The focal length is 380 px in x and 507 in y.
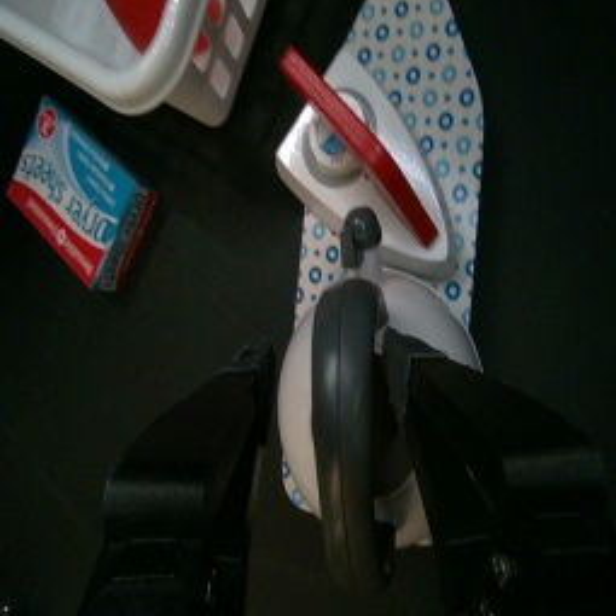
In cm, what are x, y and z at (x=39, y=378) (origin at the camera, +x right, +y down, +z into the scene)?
(-26.1, 5.1, 36.9)

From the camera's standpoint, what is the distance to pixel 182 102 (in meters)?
0.270

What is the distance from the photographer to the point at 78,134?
12.83 inches

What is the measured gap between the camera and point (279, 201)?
301mm

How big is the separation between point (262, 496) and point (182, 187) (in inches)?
8.09

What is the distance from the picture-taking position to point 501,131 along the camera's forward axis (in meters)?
0.254

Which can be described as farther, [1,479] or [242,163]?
[1,479]

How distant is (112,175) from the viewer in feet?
1.027

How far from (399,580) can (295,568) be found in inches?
3.08

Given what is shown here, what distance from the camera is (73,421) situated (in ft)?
1.163

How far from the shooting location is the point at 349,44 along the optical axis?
246 millimetres

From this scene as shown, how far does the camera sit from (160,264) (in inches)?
13.05

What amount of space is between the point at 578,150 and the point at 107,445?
1.333ft

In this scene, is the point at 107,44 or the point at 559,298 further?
the point at 107,44

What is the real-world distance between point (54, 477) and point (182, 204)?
0.760 ft

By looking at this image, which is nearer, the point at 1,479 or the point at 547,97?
the point at 547,97

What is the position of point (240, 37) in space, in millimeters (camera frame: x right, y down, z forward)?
(-51, -152, 282)
